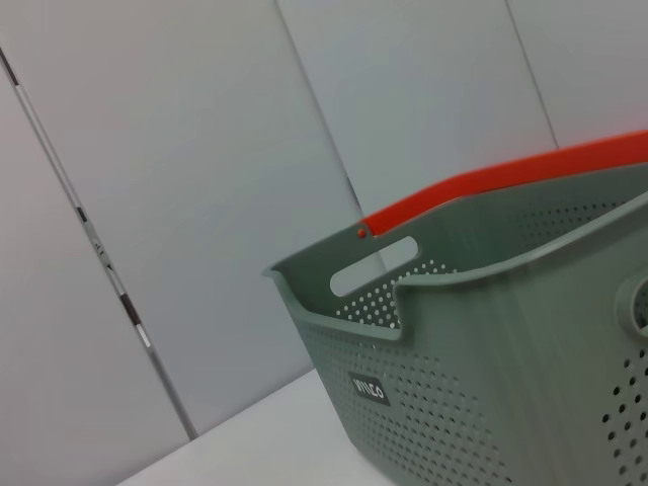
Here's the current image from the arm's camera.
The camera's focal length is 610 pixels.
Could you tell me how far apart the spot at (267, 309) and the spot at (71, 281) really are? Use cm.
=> around 25.3 cm
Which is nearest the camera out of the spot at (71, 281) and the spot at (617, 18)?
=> the spot at (617, 18)
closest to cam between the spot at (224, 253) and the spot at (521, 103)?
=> the spot at (521, 103)
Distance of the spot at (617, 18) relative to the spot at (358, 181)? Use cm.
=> around 45.3 cm
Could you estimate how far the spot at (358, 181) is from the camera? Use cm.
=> around 88.8 cm
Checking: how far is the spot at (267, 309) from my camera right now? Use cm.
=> around 85.4 cm
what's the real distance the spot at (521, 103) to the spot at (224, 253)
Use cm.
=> around 43.3 cm
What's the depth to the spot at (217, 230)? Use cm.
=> around 83.1 cm
